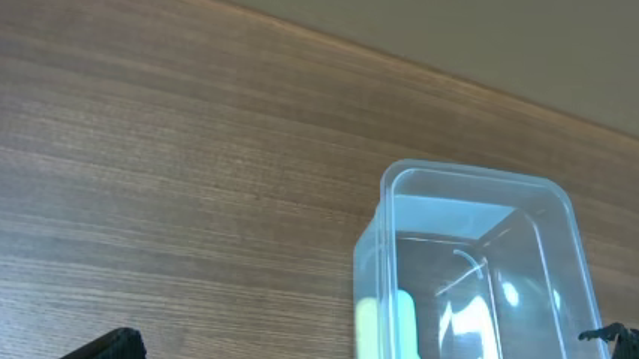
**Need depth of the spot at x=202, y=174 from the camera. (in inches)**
14.5 in

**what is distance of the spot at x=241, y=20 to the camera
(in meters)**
0.445 m

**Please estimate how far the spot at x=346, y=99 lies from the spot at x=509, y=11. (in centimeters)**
15.8 cm

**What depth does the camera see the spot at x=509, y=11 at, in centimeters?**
39.3 cm

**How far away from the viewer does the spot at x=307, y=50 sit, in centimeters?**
44.5 cm

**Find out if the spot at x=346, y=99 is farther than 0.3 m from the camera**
yes

